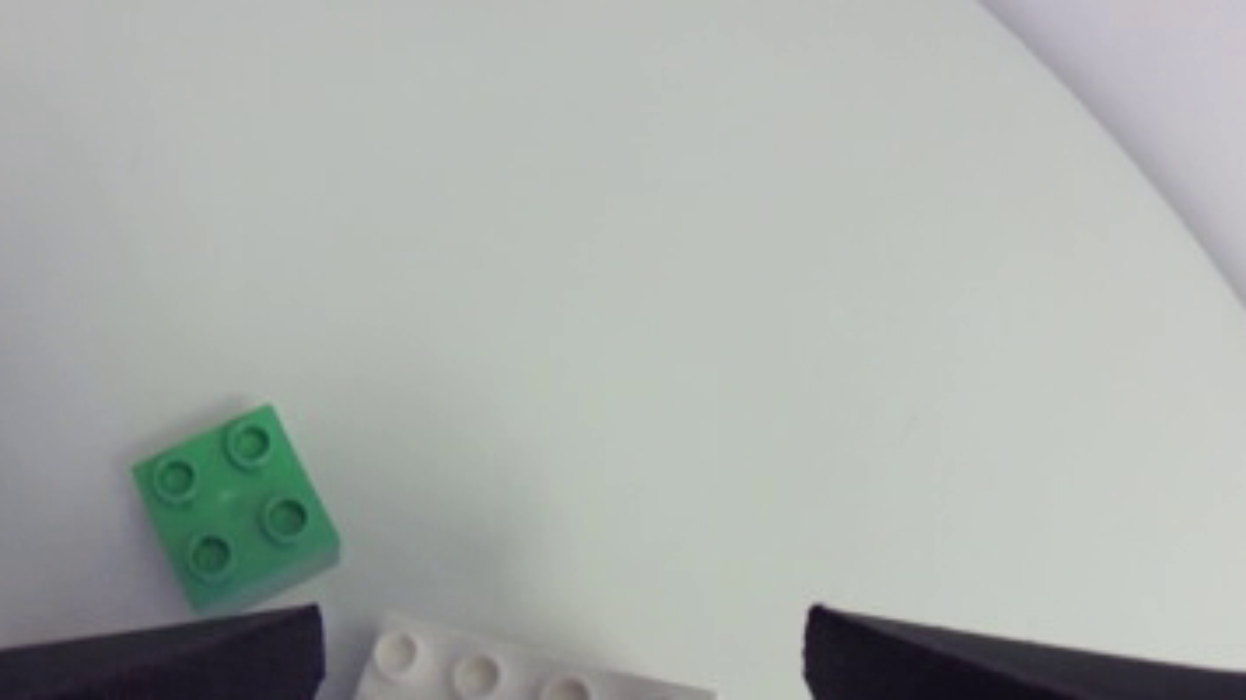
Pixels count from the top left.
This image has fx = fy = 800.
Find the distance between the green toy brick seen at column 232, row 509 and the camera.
13.8cm
